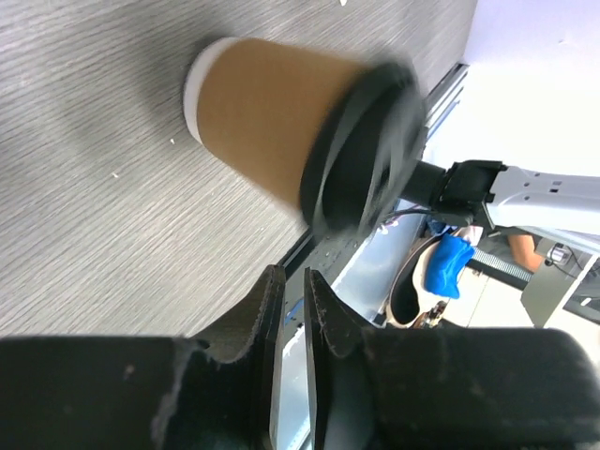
closer to viewer the surface at (26, 82) vs the surface at (499, 174) - The surface at (26, 82)
closer to camera (the surface at (14, 89) vs the surface at (451, 172)) - The surface at (14, 89)
estimated 3D distance, the surface at (174, 180) to the surface at (499, 174) - 16 in
the surface at (360, 144) depth (from camera) - 6 in
the surface at (174, 180) distance from viewpoint - 8 in
camera depth of the surface at (235, 317) - 4 in
